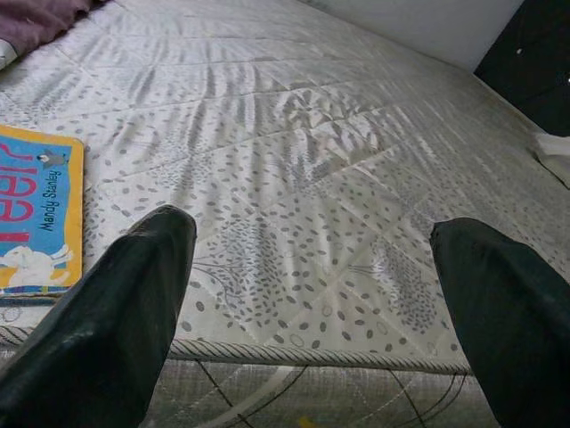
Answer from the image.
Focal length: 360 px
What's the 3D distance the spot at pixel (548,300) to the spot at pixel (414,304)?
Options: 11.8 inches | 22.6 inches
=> 11.8 inches
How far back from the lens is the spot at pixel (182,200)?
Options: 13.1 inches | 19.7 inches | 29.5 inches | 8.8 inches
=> 13.1 inches
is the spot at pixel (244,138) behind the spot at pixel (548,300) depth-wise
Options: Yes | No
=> Yes
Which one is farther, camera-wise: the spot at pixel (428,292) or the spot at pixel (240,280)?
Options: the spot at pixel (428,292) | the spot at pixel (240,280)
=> the spot at pixel (428,292)
